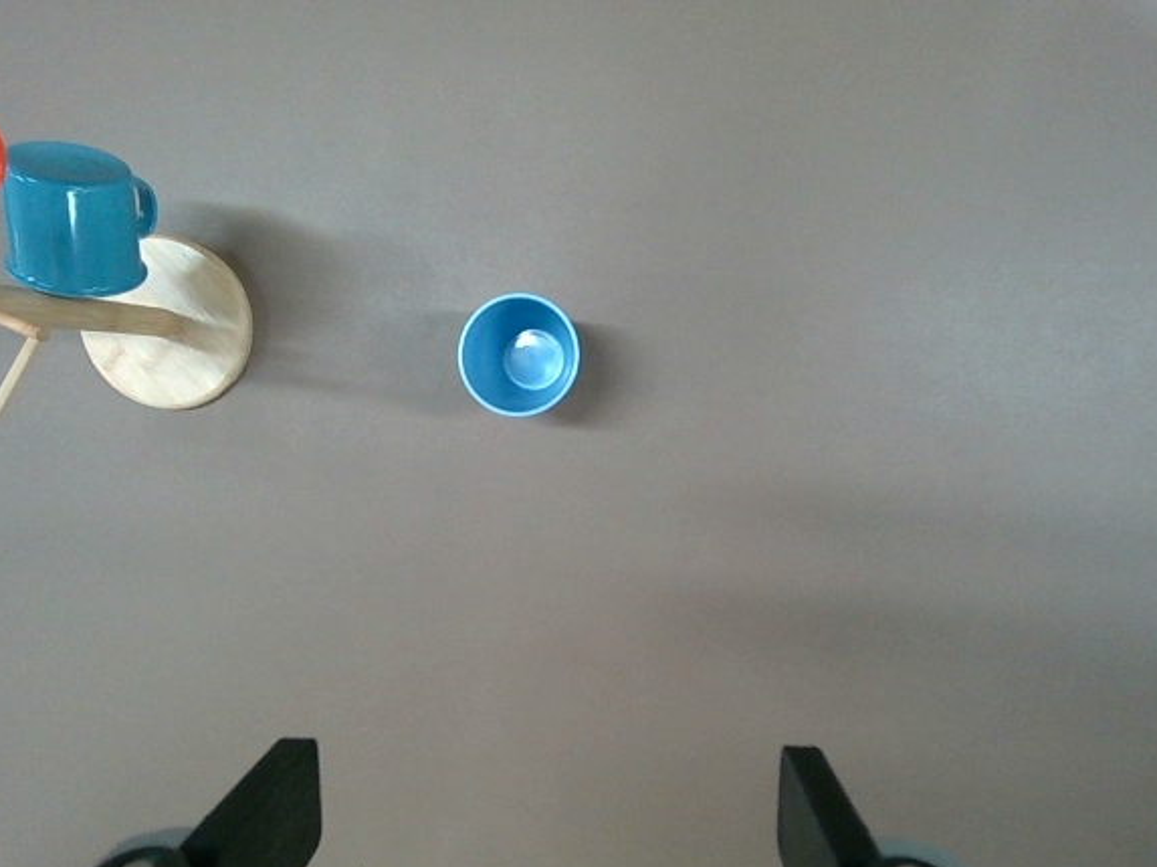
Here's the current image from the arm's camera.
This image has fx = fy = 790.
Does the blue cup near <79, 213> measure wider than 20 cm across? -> nope
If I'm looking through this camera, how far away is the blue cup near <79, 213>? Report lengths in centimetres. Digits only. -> 44.2
